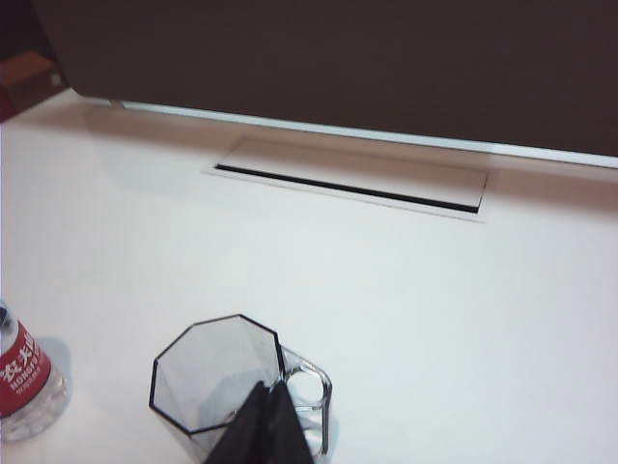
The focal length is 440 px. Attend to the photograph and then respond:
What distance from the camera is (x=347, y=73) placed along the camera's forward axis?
1.975 feet

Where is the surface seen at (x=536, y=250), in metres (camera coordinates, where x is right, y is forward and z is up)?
(0.233, 0.463, -0.021)

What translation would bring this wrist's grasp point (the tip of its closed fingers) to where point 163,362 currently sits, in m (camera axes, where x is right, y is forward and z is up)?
(-0.083, 0.174, -0.043)

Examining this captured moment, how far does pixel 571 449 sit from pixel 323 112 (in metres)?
0.51

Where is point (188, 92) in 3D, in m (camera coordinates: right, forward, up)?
(-0.212, 0.742, 0.233)

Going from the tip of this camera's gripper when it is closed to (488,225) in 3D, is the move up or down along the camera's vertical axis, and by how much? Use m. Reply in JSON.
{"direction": "up", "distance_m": 0.043}

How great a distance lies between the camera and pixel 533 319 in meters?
0.40

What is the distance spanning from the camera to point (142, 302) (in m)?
0.45

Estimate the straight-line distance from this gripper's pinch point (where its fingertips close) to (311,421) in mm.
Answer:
248

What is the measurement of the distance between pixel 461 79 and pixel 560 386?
0.37m

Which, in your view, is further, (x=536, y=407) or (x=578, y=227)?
(x=578, y=227)

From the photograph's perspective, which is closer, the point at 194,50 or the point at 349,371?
the point at 349,371

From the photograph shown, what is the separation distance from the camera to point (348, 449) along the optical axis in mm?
318

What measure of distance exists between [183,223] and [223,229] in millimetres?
56

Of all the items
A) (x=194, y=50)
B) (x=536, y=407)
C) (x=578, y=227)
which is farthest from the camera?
(x=194, y=50)

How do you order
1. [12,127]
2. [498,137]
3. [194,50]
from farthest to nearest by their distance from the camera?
[12,127]
[194,50]
[498,137]

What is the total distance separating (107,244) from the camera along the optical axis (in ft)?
1.74

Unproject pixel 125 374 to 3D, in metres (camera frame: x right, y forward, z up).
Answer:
(-0.165, 0.383, -0.125)

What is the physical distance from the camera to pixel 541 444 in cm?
31.1

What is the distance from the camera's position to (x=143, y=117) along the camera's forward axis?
31.91 inches

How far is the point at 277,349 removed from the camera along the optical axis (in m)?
0.27

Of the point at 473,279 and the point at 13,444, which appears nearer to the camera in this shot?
the point at 13,444

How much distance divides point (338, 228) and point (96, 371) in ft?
0.93

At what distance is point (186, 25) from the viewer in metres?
0.65

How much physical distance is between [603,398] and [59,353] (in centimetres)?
45.9

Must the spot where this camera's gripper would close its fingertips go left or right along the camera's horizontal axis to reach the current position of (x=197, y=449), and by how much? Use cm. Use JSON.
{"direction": "left", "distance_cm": 5.8}

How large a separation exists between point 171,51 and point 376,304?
0.53 meters
